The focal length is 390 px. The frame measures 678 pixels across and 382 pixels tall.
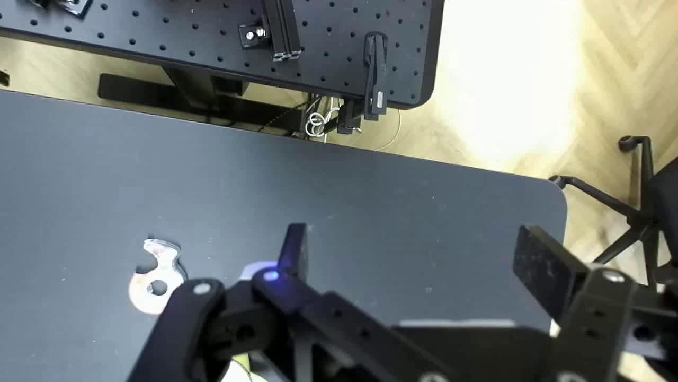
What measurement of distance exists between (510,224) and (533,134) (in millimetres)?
1070

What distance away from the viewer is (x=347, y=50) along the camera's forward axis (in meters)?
0.48

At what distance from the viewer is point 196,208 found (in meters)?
0.50

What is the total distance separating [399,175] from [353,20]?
220mm

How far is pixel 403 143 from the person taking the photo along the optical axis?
1.40 m

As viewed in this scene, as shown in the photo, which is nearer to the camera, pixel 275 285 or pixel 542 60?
pixel 275 285

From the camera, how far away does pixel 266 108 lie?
113.1 centimetres

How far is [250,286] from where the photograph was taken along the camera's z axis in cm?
11.3

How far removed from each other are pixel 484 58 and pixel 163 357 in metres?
1.59

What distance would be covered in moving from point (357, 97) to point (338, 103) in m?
0.09

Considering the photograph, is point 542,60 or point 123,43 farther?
point 542,60

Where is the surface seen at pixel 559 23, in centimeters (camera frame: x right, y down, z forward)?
(86.8, -67.4, 154.8)

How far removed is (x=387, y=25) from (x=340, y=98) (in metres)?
0.11

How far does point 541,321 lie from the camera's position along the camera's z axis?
2.136ft

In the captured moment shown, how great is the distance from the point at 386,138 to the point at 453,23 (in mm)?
498

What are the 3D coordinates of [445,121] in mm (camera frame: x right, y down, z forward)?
(385, -265, 1436)

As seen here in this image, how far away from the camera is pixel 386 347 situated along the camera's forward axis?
79mm

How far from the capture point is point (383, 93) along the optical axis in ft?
1.50

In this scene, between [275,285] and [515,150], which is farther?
[515,150]

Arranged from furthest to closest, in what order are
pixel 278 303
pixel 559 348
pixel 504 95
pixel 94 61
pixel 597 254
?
pixel 597 254 → pixel 504 95 → pixel 94 61 → pixel 278 303 → pixel 559 348

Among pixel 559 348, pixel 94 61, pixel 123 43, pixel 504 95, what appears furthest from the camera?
pixel 504 95

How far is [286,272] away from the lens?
0.390 ft

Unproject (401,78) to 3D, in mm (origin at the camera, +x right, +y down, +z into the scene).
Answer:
(77, -147, 498)
